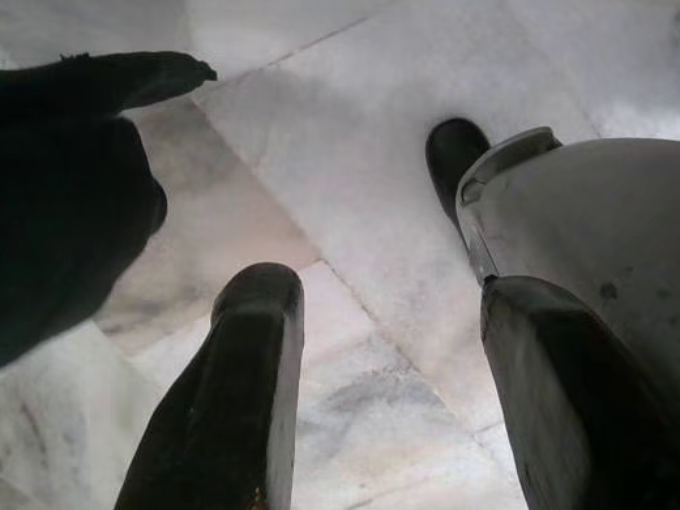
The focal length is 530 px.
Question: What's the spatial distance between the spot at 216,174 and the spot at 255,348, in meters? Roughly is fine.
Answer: About 0.57 meters, straight-line.

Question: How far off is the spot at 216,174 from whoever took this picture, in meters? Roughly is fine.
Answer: I'd estimate 0.62 meters.

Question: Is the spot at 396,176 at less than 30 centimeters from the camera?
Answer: No.

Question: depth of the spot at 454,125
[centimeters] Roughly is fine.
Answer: I'd estimate 56 centimeters.

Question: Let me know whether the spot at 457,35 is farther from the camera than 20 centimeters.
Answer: Yes.

